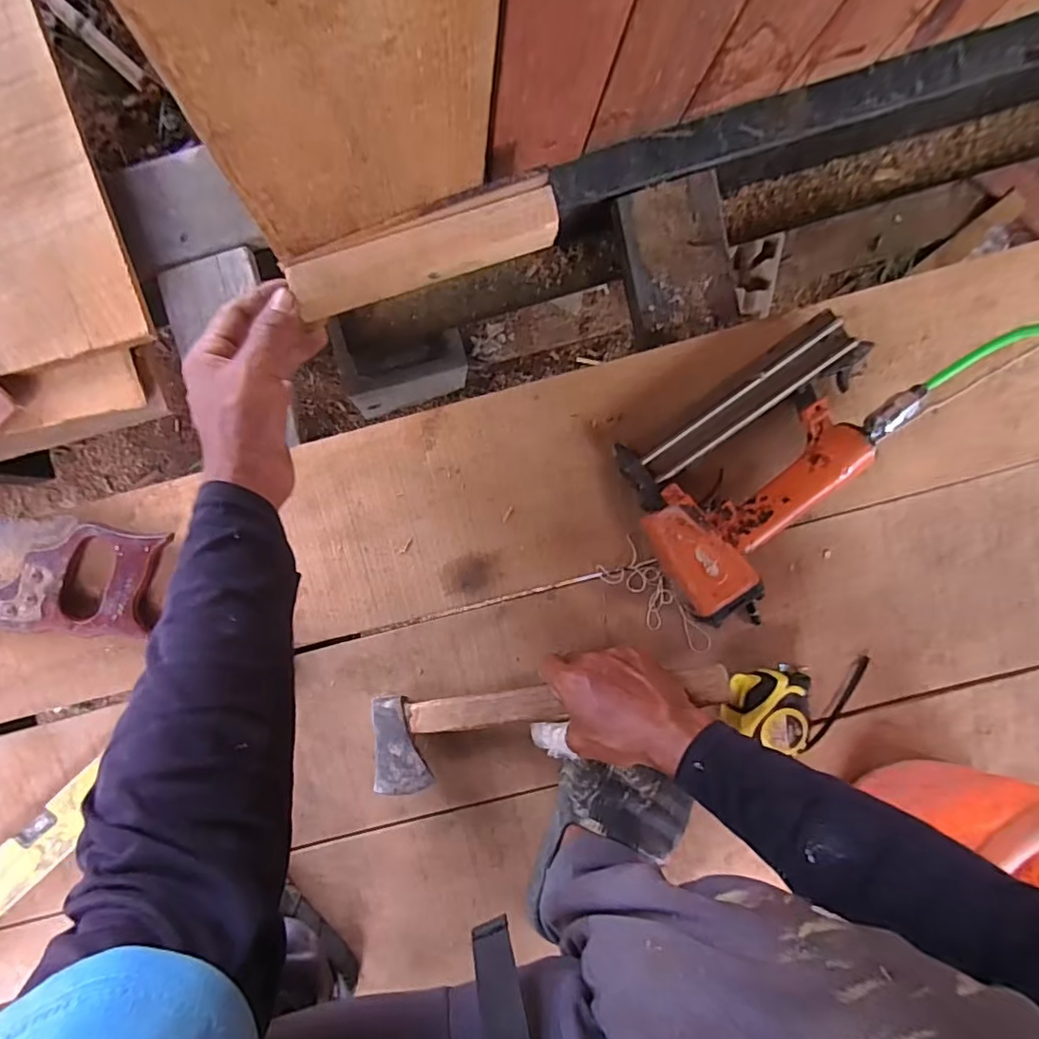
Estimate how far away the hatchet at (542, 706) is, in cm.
50.7
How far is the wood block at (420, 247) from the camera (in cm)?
37.8
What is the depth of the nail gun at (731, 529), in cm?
49.7
